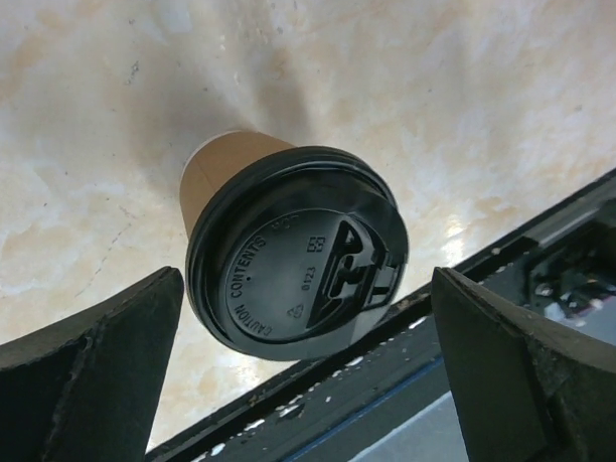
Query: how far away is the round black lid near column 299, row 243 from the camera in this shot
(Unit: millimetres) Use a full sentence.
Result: In camera coordinates, the round black lid near column 299, row 243 has a depth of 149 mm.
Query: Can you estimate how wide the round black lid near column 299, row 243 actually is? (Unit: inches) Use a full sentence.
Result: Side to side, the width of the round black lid near column 299, row 243 is about 3.3 in.
